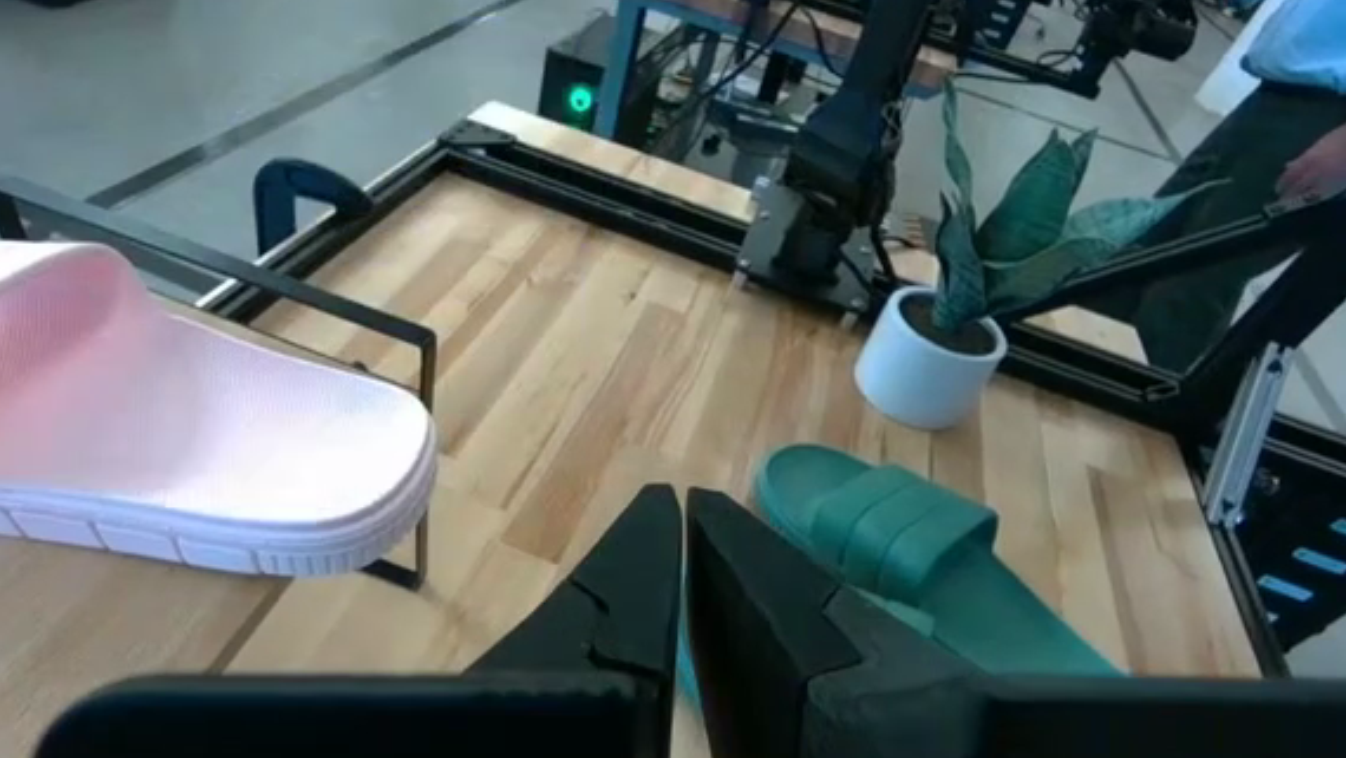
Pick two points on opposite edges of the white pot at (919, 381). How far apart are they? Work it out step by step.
Real size ≈ 9.3 cm
Edge pixels: (871, 334), (981, 389)
Size in the image = √((981 − 871)² + (389 − 334)²) = 123 px
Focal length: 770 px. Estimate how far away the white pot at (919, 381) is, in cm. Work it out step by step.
Depth = focal length × real size ÷ size in the image = 770 × 9.3 ÷ 123 = 58.2 cm
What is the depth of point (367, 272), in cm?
61.7
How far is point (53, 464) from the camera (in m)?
0.23
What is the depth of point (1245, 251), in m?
0.58
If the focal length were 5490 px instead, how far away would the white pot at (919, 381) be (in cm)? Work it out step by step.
Depth = focal length × real size ÷ size in the image = 5490 × 9.3 ÷ 123 = 415.1 cm
